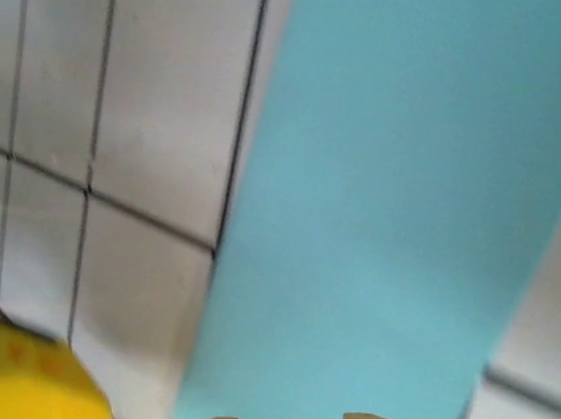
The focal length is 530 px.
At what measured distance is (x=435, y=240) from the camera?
13.7 cm

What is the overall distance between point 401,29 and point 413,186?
0.043 m

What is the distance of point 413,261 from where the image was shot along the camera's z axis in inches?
5.56

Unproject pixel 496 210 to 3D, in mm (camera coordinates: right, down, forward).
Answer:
(52, 0, 127)

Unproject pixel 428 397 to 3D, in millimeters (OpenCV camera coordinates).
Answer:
(39, 50, 137)

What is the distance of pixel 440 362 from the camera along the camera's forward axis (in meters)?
0.135

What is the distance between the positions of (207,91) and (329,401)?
0.120 meters

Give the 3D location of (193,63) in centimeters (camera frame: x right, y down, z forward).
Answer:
(-3.3, -5.6, 20.6)

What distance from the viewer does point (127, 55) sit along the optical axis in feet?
0.781

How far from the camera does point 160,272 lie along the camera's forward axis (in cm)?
21.8

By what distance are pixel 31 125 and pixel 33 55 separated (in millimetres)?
39

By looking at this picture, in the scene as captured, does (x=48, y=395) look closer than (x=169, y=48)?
Yes

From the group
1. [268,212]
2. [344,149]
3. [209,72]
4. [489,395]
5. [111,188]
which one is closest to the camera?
[489,395]

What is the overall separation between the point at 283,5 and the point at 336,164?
57 mm

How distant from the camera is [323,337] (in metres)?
0.161

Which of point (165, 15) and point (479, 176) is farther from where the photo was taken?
point (165, 15)

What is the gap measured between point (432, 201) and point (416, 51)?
4.0cm

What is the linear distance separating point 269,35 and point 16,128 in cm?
21.0

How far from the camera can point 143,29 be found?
23.0cm

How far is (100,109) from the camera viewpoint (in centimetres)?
25.3

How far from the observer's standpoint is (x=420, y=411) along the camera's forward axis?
138 mm

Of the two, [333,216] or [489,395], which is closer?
[489,395]

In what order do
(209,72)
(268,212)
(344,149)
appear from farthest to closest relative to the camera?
(209,72)
(268,212)
(344,149)
